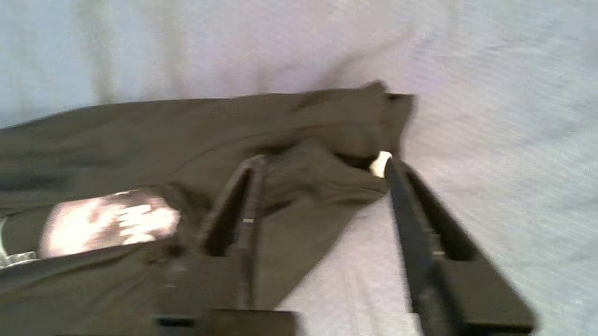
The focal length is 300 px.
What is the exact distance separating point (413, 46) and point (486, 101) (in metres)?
0.085

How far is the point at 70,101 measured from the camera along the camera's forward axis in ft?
0.836

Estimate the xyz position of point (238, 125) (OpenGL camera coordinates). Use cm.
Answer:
(-4.6, 3.2, -22.3)

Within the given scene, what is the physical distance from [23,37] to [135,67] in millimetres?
100

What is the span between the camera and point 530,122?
0.922ft

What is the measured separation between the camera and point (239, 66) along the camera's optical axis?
0.860 ft

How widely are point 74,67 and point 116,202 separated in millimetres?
132

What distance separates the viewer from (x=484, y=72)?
0.279 meters

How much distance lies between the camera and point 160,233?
224 mm

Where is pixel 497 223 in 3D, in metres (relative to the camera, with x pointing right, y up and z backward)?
(0.184, -0.051, -0.282)

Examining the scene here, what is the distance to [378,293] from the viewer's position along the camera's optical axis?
0.856 ft

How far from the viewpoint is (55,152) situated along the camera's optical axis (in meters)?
0.221

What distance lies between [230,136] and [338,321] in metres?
0.178

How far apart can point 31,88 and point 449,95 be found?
0.366 meters

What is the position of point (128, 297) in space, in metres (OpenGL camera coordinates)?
(-0.129, -0.096, -0.225)

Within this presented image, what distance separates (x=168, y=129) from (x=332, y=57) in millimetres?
149

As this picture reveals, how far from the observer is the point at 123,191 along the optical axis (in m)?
0.223

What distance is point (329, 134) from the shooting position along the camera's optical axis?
0.221 meters
